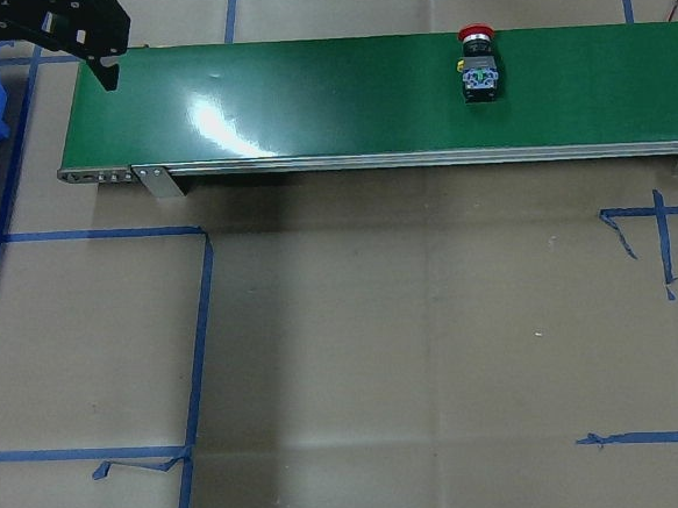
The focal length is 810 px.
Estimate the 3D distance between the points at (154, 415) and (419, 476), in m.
0.272
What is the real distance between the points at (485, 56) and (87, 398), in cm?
54.2
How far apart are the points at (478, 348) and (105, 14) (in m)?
0.480
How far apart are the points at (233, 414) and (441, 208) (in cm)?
30.7
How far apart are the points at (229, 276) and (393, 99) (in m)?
0.258
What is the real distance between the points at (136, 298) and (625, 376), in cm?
51.4
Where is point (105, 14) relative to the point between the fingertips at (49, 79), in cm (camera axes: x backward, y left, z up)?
7.4, -6.8, 2.7
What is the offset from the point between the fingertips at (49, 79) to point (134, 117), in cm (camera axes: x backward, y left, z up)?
-28.9, 3.8, 1.3
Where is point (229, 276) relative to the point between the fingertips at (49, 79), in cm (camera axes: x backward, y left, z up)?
-28.4, -6.6, -15.7
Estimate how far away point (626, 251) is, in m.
0.860
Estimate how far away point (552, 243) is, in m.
0.866
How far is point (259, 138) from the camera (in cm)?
86.0
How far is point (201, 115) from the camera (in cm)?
87.2
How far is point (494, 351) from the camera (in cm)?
82.3
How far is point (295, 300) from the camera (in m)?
0.858
